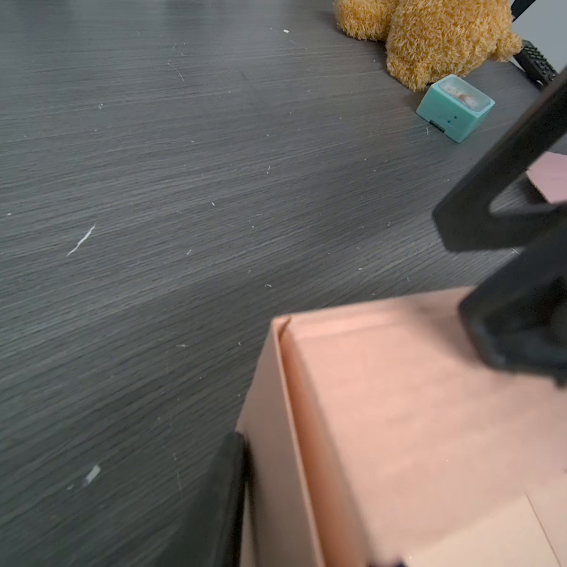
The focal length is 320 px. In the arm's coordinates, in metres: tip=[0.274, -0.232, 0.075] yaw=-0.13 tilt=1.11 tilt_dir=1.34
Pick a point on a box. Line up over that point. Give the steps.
Box: at (416, 451)
Going straight down, the gripper lands at: (272, 454)
Offset right in the image ≈ 0.013 m
Offset up in the image ≈ -0.006 m
Image right, in the arm's axes = (cos(yaw), sin(yaw)) = (cos(-0.13), sin(-0.13)) = (0.992, -0.130)
Image up, in the arm's axes = (-sin(yaw), cos(yaw)) = (0.130, 0.992)
Move = offset right × image right + offset up × image up = 0.013 × (0.992, -0.130) + (-0.006) × (0.130, 0.992) = (0.012, -0.008) m
New position = tip + move = (0.274, -0.232) + (0.012, -0.008) = (0.286, -0.240) m
Length of the move = √(0.012² + (-0.008)²) = 0.014 m
Lined up before the move (within 0.02 m)? 0.014 < 0.02, so yes
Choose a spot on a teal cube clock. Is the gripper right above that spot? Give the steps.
Teal cube clock: at (454, 107)
Going straight down, the gripper lands at: (272, 454)
Offset right in the image ≈ 0.199 m
Offset up in the image ≈ 0.310 m
Image right, in the arm's axes = (cos(yaw), sin(yaw)) = (cos(-0.13), sin(-0.13)) = (0.992, -0.130)
Image up, in the arm's axes = (-sin(yaw), cos(yaw)) = (0.130, 0.992)
Move = offset right × image right + offset up × image up = 0.199 × (0.992, -0.130) + 0.310 × (0.130, 0.992) = (0.238, 0.282) m
New position = tip + move = (0.274, -0.232) + (0.238, 0.282) = (0.512, 0.050) m
Length of the move = √(0.238² + 0.282²) = 0.369 m
Lined up (within 0.02 m)? 0.369 ≥ 0.02, so no
